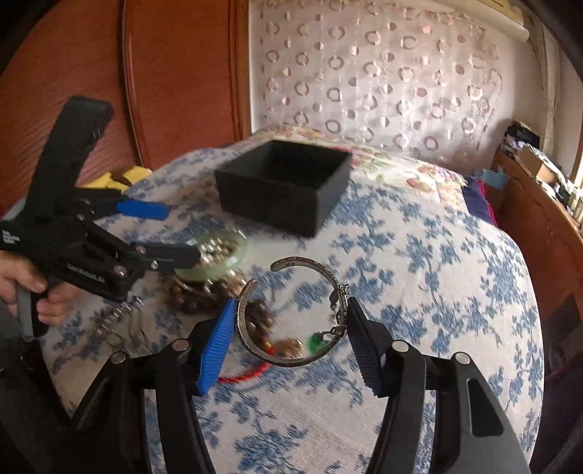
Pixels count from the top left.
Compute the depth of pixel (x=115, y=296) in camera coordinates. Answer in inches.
That's 3.8 in.
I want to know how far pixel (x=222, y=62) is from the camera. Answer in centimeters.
Its depth is about 91.9 cm.
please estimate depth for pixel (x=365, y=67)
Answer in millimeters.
Close to 1393 mm.
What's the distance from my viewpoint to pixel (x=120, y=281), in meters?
Estimated at 0.094 m.
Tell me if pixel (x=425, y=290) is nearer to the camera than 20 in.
Yes.
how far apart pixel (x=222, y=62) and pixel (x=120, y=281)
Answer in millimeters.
Somewhere around 1383 mm.
